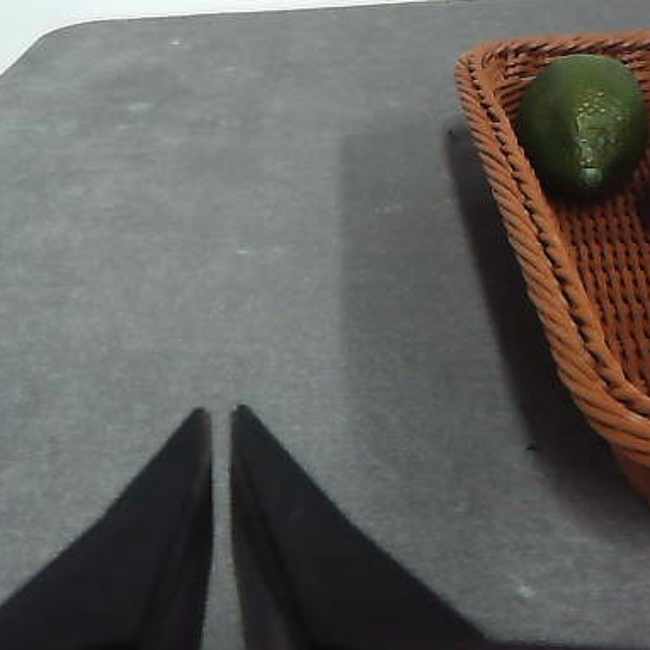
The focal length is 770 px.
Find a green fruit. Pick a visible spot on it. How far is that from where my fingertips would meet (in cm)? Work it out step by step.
Where the fingertips would meet: pixel (228, 430), depth ≈ 12.3 cm
Green fruit: pixel (584, 121), depth ≈ 34.1 cm
Forward = object depth - fingertip depth = 34.1 - 12.3 = 21.8 cm
Right of the fingertips ≈ 15.8 cm
Down from the fingertips ≈ -8.4 cm
Straight-line distance = sqrt(forward^2 + right^2 + down^2) = sqrt(21.8^2 + 15.8^2 + (-8.4)^2) = 28.2 cm
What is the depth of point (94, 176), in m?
0.461
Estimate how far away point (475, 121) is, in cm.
34.1
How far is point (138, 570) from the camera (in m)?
0.078
